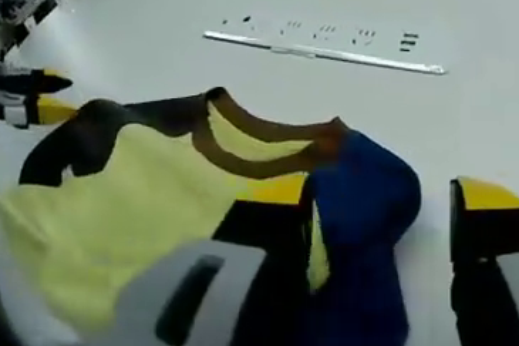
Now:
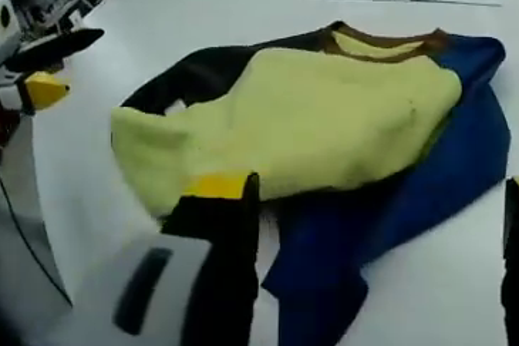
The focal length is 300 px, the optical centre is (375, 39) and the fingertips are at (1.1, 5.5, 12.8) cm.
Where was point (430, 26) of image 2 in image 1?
[333, 106]
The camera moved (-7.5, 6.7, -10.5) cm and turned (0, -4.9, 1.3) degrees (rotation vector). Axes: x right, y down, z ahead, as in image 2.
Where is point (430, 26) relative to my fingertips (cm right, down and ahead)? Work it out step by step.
Same point in image 1: (333, 106)
Lens distortion: small
Corrected for the turn = (333, 106) rotated by (0, 4.9, -1.3) degrees = (360, 106)
Shift in y = 106 - 26 = 80 px
Pixels from centre = 106 - 39 = 67 px
Depth = (focal length × move down - pixels from centre × move ahead) / shift = (300 × 6.7 - 67 × (-10.5)) / 80 = (2010 - (-703.5)) / 80 = 2713.5 / 80 = 33.9 cm
Right of the camera = (x - centre x) × depth / focal length = (430 - 375) × 33.9 / 300 = 6.2 cm
Down from the camera = (y - centre y) × depth / focal length = (26 - 39) × 33.9 / 300 = -1.5 cm
From the fingertips = (right, down, depth) - fingertips = (6.2, -1.5, 33.9) - (1.1, 5.5, 12.8) = (5.1, -7.0, 21.1) cm
Is that point where the fingertips would close? no
